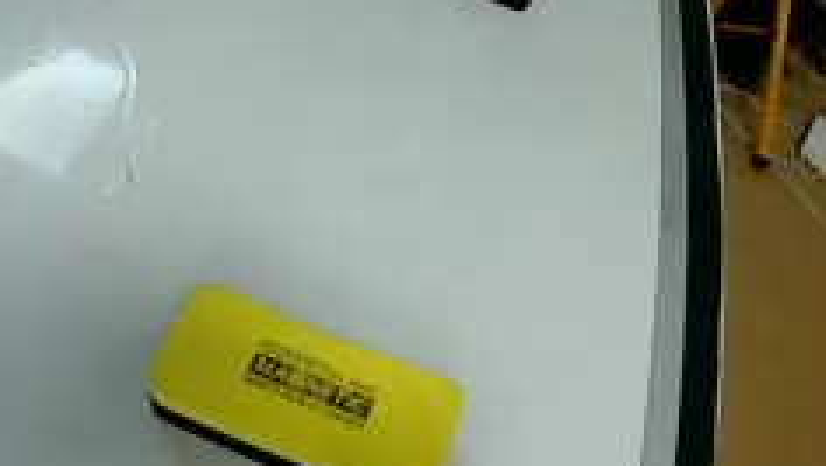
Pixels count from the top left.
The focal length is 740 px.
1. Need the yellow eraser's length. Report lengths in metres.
0.11
